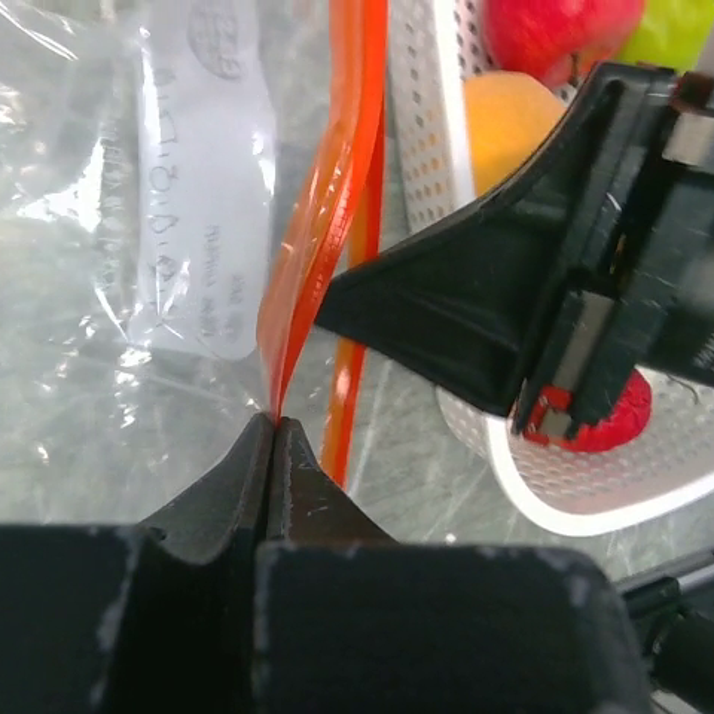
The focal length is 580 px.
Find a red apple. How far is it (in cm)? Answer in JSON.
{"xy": [551, 40], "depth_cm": 28.5}
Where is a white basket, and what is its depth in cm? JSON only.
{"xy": [707, 435], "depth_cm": 35.9}
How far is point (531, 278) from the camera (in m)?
0.164
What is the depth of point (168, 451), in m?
0.305
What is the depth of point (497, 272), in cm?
16.8
